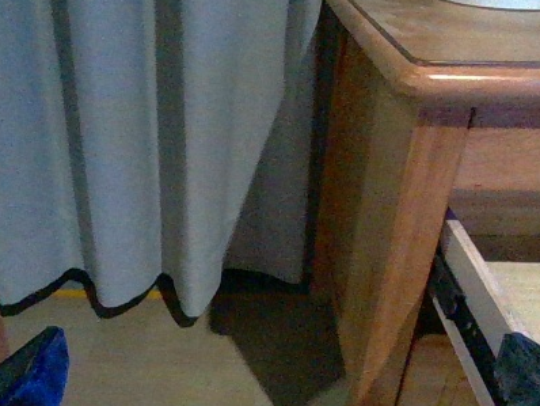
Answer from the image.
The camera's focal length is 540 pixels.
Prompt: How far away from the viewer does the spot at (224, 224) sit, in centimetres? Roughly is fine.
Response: 82

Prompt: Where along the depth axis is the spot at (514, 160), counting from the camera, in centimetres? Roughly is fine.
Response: 40

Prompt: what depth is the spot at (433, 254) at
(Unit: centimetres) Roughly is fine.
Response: 43

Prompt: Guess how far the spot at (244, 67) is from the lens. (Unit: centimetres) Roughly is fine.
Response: 72

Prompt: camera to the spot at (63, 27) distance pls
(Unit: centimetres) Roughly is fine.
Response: 68

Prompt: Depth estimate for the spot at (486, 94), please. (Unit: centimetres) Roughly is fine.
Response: 36

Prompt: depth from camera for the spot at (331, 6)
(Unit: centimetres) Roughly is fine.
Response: 63

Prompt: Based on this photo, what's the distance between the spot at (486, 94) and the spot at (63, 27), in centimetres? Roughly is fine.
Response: 53

